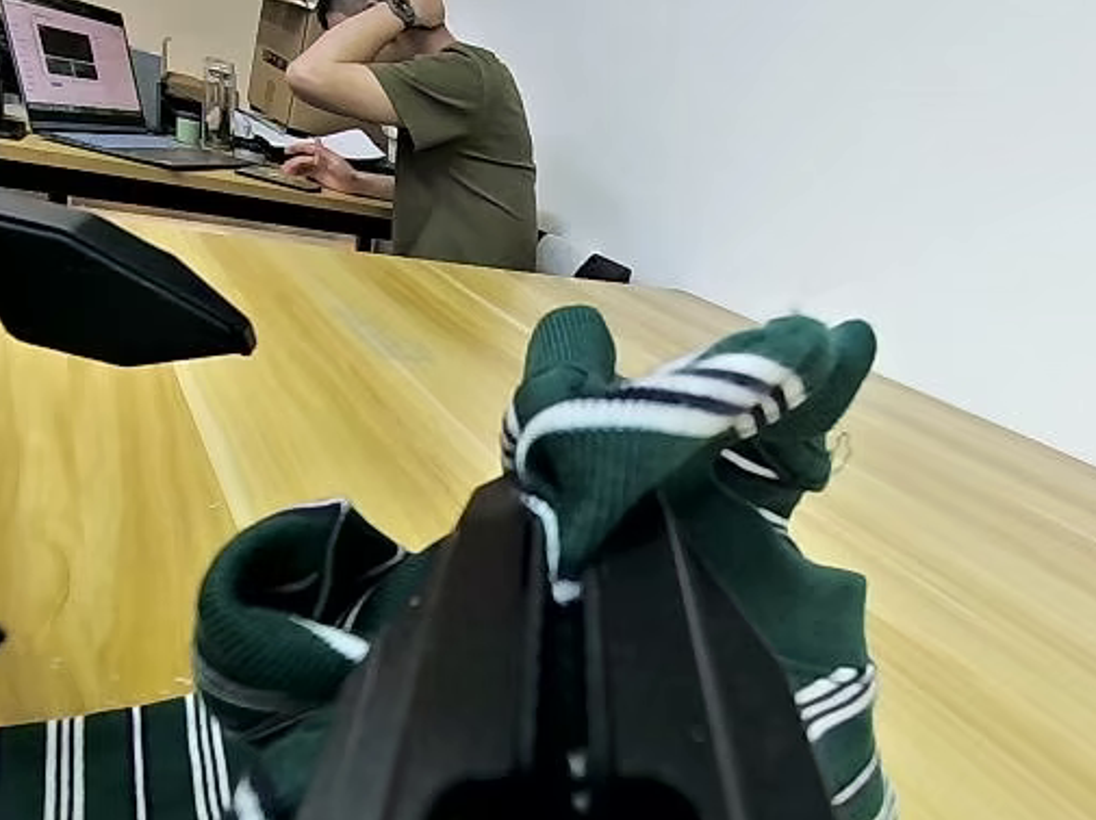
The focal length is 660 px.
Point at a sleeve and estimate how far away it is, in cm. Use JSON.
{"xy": [432, 90], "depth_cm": 102.3}
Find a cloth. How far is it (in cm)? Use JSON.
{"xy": [723, 430], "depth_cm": 7.3}
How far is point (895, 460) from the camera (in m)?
0.572
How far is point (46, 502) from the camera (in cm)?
27.9
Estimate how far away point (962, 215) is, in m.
0.745
